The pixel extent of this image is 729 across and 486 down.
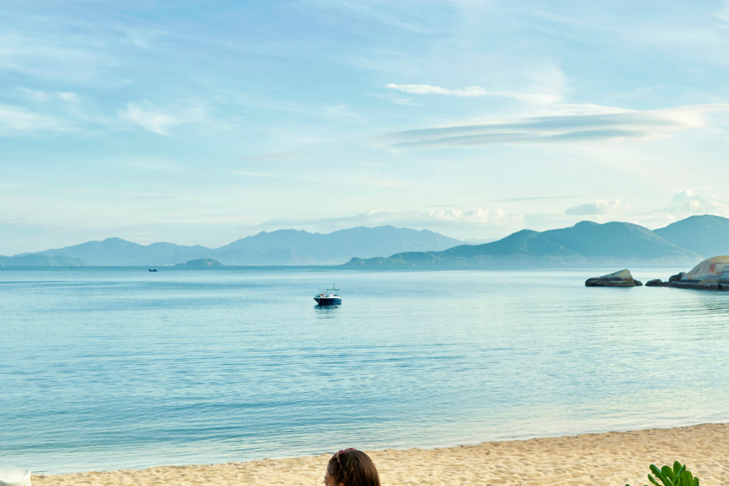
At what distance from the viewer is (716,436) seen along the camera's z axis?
15.3 meters

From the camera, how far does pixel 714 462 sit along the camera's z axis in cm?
1246

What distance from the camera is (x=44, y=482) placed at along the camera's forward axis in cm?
1251

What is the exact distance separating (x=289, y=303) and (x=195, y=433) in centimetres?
6079

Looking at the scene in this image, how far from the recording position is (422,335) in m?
42.8

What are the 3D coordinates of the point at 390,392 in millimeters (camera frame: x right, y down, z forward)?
(685, 3818, 23405)

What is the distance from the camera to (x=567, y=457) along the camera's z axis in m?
13.5

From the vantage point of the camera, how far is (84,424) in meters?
19.2

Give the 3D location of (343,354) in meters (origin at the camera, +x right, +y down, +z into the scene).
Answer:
(-0.73, 4.07, 33.47)

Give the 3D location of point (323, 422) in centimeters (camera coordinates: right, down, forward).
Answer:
(-84, 370, 1897)

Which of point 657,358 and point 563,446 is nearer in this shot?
point 563,446

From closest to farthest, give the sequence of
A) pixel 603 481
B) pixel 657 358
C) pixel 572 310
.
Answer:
1. pixel 603 481
2. pixel 657 358
3. pixel 572 310

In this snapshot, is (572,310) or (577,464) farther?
(572,310)

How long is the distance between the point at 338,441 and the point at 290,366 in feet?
42.5

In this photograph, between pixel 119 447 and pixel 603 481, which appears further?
pixel 119 447

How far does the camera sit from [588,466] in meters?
12.6

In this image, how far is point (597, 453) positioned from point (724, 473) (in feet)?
8.64

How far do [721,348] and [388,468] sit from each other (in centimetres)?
2344

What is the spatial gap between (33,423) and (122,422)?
1945 mm

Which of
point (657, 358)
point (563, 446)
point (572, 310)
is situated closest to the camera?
point (563, 446)

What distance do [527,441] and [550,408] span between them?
4.80 m

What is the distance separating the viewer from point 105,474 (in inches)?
522

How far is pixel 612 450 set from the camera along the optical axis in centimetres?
1411
